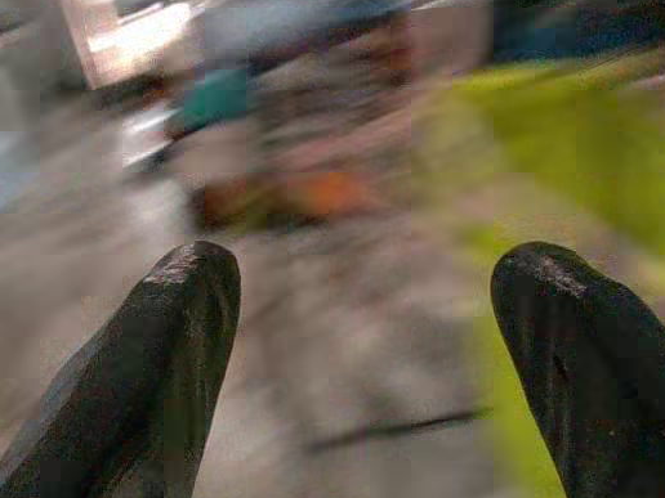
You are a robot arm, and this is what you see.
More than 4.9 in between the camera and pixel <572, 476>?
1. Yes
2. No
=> 2
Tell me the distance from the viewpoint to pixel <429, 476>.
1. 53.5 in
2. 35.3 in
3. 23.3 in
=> 2
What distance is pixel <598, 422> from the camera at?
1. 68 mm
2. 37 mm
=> 1
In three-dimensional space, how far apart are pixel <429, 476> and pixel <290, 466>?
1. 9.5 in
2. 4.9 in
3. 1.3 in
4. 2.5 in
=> 1
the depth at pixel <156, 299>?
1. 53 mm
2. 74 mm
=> 2
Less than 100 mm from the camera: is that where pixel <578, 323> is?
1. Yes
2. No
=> 1
